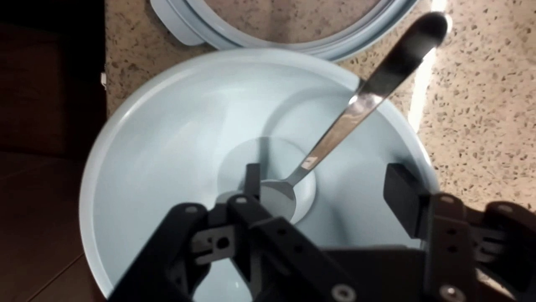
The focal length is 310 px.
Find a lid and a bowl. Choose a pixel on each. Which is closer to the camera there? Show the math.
Lid: pixel (293, 24), depth: about 20.9 cm
Bowl: pixel (240, 107), depth: about 18.8 cm
Comparison: 18.8 < 20.9
Closer: bowl
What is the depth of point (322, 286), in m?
0.072
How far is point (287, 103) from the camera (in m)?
0.183
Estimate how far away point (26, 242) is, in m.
0.558
